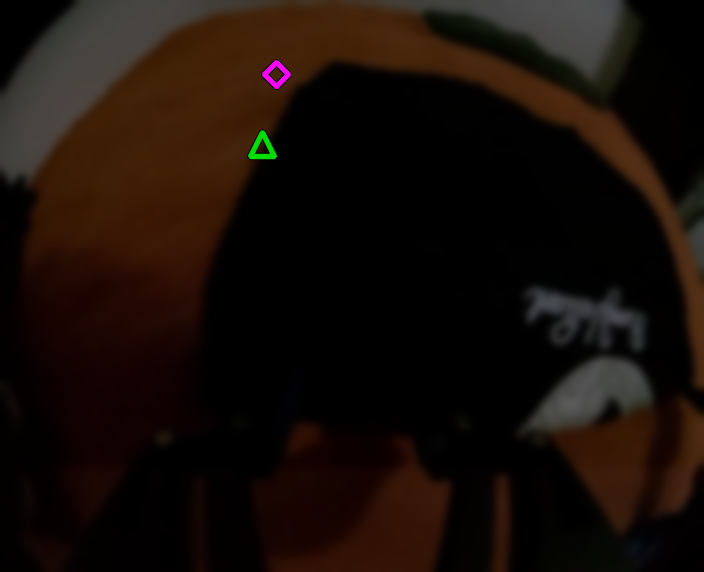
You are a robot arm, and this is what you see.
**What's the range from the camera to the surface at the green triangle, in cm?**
17.1 cm

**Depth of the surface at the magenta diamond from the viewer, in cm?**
21.4 cm

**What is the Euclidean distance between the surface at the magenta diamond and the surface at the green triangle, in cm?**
13.8 cm

